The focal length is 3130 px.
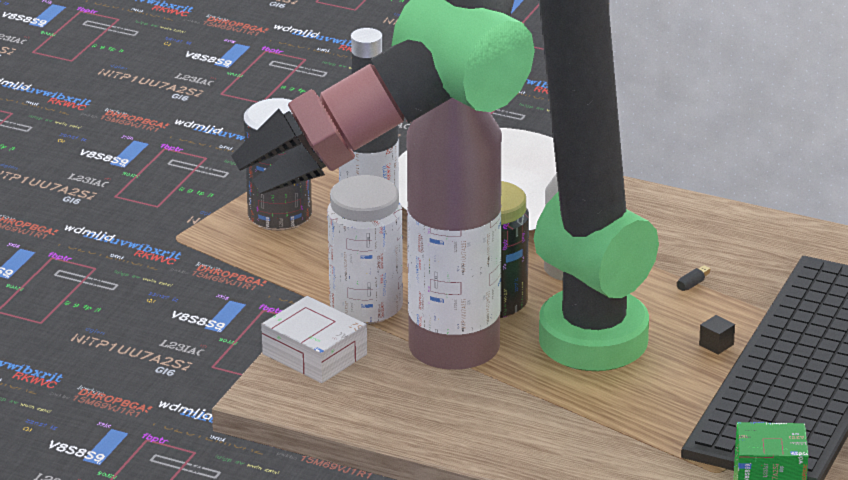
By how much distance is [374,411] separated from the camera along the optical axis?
9.556 feet

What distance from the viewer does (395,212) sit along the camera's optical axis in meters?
2.990

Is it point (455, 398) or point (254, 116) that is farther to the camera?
point (254, 116)

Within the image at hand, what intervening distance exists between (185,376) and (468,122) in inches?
64.82

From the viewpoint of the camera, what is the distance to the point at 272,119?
2521mm

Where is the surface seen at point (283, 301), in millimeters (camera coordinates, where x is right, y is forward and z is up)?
(-206, 4584, -90)

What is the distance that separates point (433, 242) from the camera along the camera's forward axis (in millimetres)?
2899

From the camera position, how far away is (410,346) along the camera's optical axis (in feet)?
9.818

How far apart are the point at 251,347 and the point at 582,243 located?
1632mm

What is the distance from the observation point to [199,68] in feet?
17.020

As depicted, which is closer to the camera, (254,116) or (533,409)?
(533,409)

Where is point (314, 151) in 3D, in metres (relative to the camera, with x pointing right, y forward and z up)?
(-0.090, 2.556, 0.072)

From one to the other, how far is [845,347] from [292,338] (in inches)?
20.67

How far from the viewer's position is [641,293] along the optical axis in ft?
10.105

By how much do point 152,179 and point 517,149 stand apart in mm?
1671

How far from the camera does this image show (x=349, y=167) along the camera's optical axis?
122.16 inches
